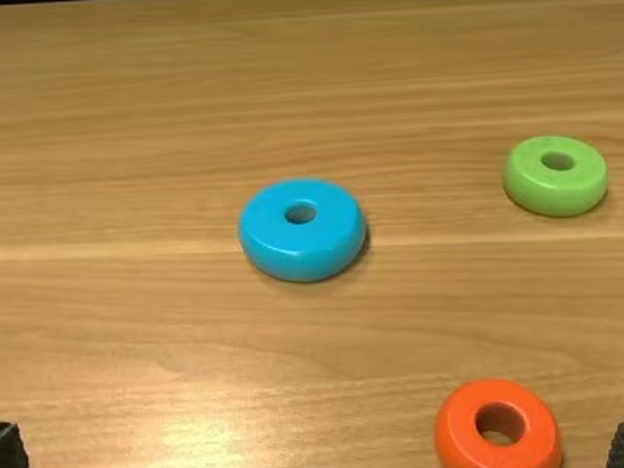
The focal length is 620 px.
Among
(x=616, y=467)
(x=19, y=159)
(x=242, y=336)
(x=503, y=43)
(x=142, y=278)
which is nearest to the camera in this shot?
(x=616, y=467)

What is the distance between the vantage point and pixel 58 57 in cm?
49.8

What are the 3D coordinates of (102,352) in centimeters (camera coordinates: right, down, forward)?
(-9.2, 5.2, 26.8)

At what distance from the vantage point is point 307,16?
0.53 meters

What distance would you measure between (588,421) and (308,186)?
0.17 meters

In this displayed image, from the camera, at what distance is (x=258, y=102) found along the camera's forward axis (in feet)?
1.39

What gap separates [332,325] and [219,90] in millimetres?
233

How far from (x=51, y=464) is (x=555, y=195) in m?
0.26

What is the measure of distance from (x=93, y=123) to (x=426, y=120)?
0.727 feet

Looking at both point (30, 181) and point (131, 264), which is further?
point (30, 181)

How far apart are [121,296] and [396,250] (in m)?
0.14

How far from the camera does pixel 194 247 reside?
0.32 m

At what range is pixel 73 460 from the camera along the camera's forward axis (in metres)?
0.23

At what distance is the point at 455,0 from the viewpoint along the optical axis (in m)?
0.54

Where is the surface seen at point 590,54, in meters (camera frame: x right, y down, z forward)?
(0.202, -0.131, 0.447)

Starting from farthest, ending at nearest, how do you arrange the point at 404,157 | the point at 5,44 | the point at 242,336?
the point at 5,44 > the point at 404,157 > the point at 242,336

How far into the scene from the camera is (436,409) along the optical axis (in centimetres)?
23.7

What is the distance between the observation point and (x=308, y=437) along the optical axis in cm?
23.1

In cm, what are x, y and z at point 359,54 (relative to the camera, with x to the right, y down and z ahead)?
(3.6, -13.6, 46.9)

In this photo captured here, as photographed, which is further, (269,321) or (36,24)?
(36,24)

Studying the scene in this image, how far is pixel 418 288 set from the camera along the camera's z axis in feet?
0.94

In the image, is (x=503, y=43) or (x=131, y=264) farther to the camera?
(x=503, y=43)

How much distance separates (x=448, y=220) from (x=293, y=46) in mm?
233
